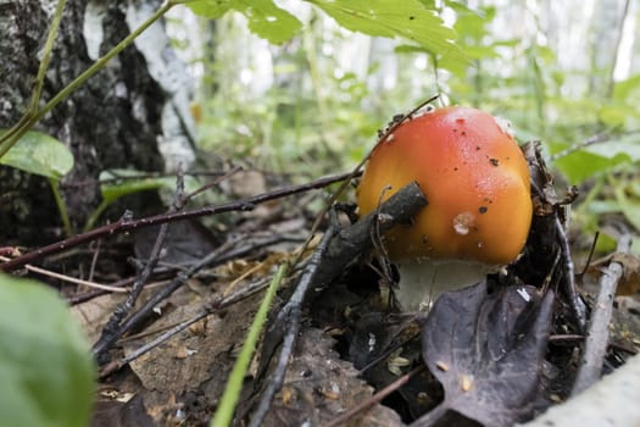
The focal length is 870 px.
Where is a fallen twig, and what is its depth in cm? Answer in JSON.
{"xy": [173, 286], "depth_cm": 33.1}
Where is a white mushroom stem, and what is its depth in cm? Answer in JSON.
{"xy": [435, 279], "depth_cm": 31.5}
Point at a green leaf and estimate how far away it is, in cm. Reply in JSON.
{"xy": [584, 159], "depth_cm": 45.8}
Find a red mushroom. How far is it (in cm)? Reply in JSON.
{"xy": [455, 200], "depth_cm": 29.0}
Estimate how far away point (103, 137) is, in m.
0.422
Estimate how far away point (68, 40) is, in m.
0.386
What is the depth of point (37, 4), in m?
0.360
